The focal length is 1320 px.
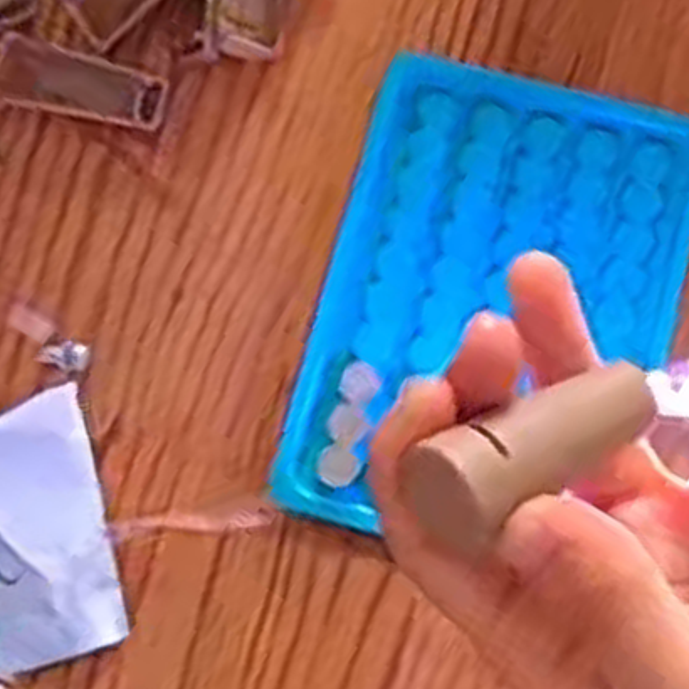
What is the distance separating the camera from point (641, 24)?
1.247 feet

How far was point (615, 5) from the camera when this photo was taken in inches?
15.04

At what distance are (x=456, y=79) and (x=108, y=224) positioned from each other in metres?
0.108

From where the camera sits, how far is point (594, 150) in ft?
1.201

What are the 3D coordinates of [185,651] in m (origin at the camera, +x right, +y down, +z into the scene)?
(-0.042, 0.082, 0.365)

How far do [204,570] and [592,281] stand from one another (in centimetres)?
13.2

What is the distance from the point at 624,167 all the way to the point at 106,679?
199 mm

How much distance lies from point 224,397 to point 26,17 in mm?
127

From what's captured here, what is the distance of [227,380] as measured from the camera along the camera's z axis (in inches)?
14.80

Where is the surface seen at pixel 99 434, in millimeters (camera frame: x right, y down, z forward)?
(-68, 25, 377)

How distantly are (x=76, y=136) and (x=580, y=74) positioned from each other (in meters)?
0.148

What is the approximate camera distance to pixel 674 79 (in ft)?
1.236

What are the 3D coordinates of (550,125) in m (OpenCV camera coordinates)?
(0.058, -0.062, 0.367)

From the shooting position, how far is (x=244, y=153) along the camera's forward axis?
1.268 ft

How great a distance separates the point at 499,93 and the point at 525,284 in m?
0.138

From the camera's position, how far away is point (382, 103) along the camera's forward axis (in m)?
0.375

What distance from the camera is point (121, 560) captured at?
0.368 metres

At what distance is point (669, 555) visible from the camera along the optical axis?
0.843 ft
